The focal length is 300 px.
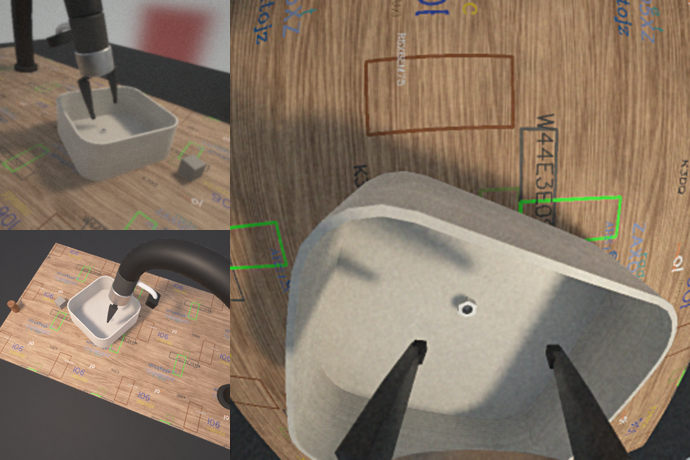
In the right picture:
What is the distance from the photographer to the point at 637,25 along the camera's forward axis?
0.519 feet

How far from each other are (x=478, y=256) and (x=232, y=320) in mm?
228

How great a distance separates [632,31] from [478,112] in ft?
0.446

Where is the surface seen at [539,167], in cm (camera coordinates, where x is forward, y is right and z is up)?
(19.1, 5.3, 4.1)

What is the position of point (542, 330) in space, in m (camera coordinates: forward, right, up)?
(0.233, 0.067, -0.084)

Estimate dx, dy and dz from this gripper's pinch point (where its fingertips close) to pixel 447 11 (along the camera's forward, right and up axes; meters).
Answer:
(-0.011, -0.026, 0.204)

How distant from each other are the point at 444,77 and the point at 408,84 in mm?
22

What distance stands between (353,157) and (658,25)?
249mm

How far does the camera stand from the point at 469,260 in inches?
8.07

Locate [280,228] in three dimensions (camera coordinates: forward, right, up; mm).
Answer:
(188, -129, 1)

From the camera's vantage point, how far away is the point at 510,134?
7.17 inches

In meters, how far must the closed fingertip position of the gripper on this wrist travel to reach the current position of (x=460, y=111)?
0.143

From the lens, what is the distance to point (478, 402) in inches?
10.11

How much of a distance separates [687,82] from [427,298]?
273mm

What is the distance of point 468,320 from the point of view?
22.2 centimetres

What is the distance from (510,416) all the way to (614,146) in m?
0.278

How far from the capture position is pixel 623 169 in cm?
19.6

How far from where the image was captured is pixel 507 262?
20.8 cm

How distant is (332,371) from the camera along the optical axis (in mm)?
229

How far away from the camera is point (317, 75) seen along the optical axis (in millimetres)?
158
